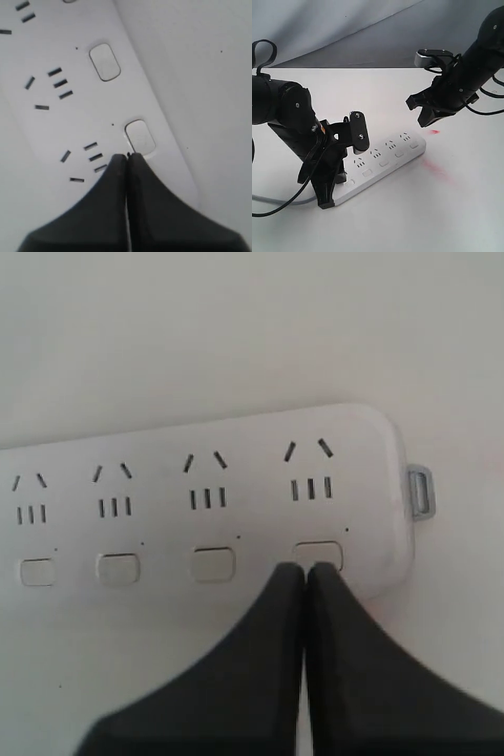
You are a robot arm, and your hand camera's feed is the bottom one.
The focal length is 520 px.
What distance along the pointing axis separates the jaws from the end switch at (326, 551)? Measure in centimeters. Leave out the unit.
6
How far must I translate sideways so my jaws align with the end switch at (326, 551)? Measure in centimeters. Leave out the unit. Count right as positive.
+1
